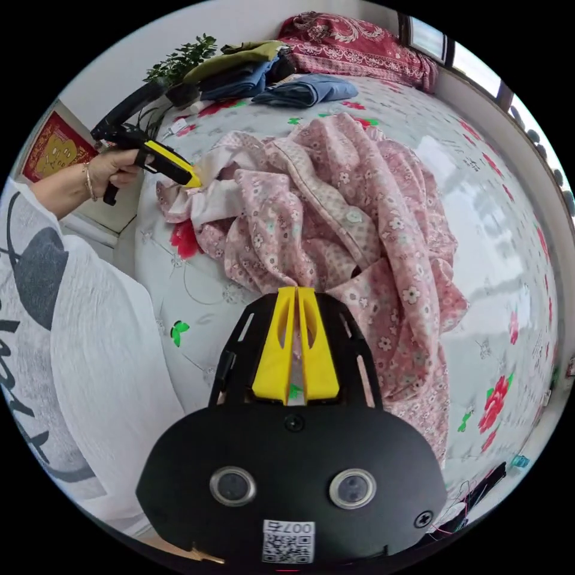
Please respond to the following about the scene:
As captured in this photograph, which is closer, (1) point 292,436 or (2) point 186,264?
(1) point 292,436

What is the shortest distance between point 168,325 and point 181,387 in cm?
8.2

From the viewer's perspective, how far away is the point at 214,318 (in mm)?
183

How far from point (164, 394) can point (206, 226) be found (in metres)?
0.23

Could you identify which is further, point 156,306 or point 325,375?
point 156,306

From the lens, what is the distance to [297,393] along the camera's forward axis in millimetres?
157

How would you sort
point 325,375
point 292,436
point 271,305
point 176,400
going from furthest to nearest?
point 176,400 > point 271,305 > point 325,375 > point 292,436

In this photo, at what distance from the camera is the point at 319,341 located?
0.253 feet

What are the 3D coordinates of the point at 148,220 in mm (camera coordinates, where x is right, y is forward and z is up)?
(-255, 225, 134)

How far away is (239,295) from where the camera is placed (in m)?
0.18

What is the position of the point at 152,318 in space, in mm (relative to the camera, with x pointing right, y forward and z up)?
(-192, 190, -35)

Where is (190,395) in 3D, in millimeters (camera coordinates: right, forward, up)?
(-120, 163, -125)

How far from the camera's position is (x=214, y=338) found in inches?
7.03

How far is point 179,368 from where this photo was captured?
6.75 inches

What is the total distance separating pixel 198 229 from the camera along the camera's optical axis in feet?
0.61

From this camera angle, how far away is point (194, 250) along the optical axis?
7.89 inches

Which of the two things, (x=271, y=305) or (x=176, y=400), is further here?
(x=176, y=400)

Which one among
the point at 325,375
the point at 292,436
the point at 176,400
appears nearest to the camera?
the point at 292,436

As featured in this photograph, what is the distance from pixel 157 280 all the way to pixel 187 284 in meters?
0.06

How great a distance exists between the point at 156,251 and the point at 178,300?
0.10m

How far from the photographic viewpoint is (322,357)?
0.231 feet

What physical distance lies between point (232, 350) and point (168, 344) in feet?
0.56

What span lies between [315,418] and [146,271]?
292 mm
